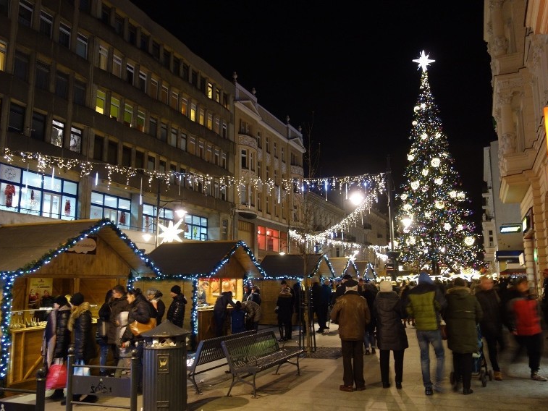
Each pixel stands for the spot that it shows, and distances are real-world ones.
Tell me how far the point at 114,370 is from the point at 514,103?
64.4 ft

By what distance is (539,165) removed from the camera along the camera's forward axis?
1762 centimetres

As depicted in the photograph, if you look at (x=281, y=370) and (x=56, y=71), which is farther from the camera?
(x=56, y=71)

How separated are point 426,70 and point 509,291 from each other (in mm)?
28891

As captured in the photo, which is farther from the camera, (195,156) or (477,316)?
(195,156)

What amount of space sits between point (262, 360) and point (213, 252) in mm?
7593

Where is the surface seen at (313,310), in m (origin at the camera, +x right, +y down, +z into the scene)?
(1.35, 3.62, 17.44)

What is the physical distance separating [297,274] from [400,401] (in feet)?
46.1

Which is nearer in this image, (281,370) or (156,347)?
(156,347)

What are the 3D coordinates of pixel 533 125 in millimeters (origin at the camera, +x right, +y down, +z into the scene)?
(10419, -3208, 20196)

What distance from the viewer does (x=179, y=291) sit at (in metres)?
12.0

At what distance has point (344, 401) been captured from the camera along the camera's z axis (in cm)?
809

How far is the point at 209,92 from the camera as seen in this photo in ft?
144

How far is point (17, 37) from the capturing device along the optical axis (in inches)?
989

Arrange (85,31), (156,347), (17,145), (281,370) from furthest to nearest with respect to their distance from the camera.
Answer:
(85,31), (17,145), (281,370), (156,347)

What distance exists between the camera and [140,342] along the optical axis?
888 centimetres

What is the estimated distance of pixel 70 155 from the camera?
91.6ft

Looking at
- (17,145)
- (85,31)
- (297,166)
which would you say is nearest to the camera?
(17,145)

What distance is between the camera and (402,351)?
876 centimetres

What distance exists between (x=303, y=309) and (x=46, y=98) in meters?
18.4

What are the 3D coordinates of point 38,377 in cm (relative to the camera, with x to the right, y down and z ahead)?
(-224, 164, 479)

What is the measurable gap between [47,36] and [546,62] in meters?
24.0

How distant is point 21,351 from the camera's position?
9816mm
